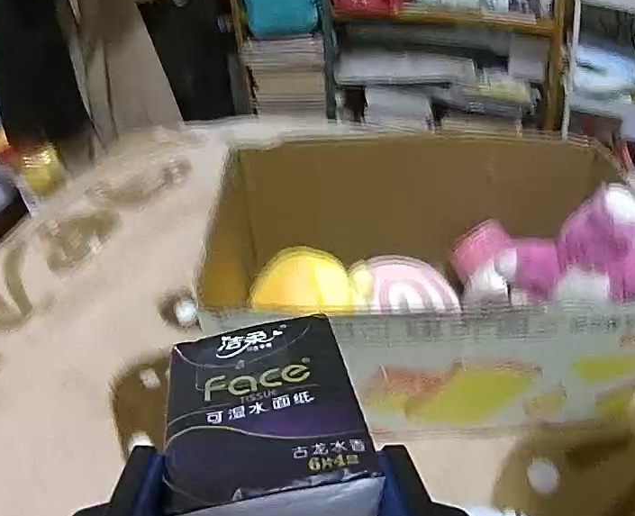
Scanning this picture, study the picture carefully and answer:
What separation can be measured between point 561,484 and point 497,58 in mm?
1058

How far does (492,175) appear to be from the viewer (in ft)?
1.149

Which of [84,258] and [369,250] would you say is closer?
[369,250]

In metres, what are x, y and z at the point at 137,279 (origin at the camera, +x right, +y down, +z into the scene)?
(-0.138, 0.015, 0.411)

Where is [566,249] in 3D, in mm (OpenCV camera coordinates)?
(127, -7, 265)

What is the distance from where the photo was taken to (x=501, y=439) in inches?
11.77

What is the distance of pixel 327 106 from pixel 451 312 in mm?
905

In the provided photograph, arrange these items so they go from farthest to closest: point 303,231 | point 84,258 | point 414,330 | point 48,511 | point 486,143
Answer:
point 84,258 > point 303,231 > point 486,143 > point 48,511 > point 414,330

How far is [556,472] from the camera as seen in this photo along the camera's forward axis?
0.278 metres

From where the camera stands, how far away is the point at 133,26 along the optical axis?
106.8 cm

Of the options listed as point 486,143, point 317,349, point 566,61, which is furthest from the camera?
point 566,61

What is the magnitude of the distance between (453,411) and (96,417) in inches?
8.41

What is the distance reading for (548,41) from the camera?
3.400 feet

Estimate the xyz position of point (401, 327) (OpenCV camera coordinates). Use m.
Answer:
(0.036, 0.029, 0.235)

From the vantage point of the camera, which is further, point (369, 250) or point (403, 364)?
point (369, 250)

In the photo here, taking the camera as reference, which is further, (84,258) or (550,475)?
(84,258)

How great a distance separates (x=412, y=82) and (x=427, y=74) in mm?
40

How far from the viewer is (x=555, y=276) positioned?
0.889ft

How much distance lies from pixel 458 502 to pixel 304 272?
151mm

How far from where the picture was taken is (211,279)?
0.873 feet

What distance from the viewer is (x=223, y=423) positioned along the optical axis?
11.6 centimetres

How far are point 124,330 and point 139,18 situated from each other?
92.9 centimetres

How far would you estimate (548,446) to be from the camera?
29.2 centimetres
